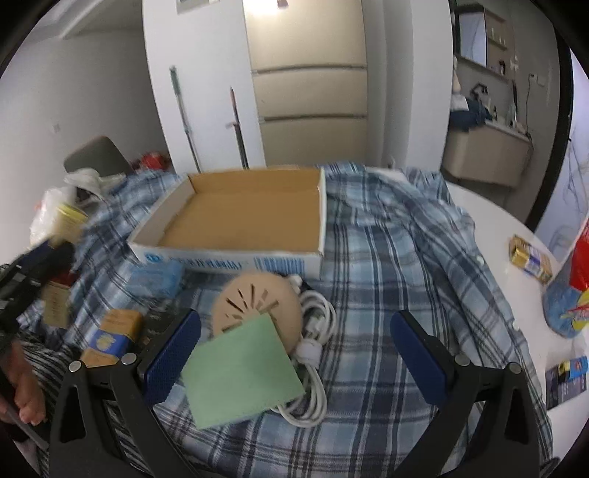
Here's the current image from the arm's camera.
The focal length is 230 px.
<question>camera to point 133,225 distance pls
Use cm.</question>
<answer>31.1cm.</answer>
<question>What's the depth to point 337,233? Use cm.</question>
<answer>28.2cm.</answer>
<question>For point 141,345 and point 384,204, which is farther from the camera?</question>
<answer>Point 384,204.</answer>
